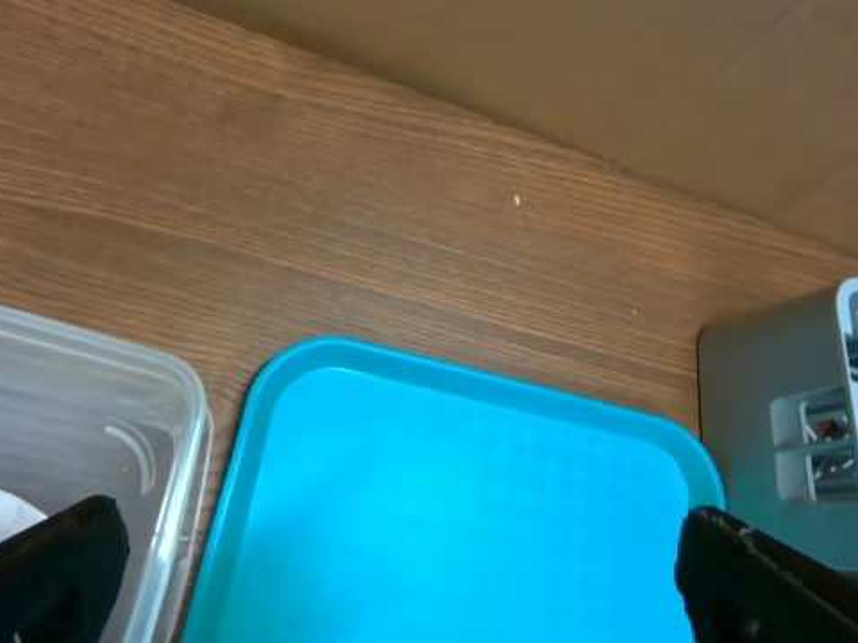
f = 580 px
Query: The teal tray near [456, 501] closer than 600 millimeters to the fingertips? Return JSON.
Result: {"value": true}
